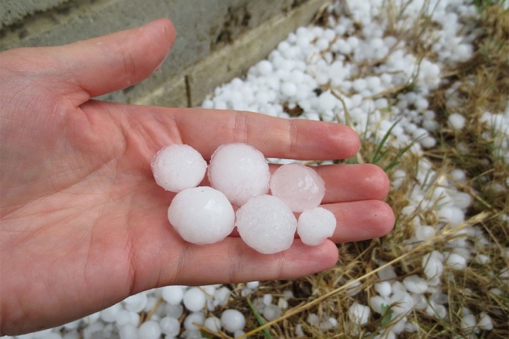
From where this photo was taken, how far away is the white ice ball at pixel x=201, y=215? 27.3 centimetres
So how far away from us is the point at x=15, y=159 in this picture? 27.3 centimetres
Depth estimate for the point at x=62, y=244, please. 26.8 centimetres
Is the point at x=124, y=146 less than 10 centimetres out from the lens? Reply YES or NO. NO
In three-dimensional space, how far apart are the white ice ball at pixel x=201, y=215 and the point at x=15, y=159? 7.5 centimetres
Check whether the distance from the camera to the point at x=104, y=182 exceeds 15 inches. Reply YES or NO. NO
